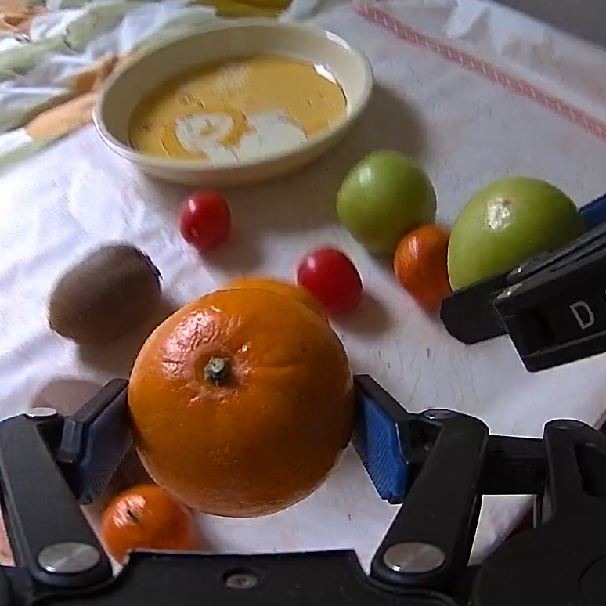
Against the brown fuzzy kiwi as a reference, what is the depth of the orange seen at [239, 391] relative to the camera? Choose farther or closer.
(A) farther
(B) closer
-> B
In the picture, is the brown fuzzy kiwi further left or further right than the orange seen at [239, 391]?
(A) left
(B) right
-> A
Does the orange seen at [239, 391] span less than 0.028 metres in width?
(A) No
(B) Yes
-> A
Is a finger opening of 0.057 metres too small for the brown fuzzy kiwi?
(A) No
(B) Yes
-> A
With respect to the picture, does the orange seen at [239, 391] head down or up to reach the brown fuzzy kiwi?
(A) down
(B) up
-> B
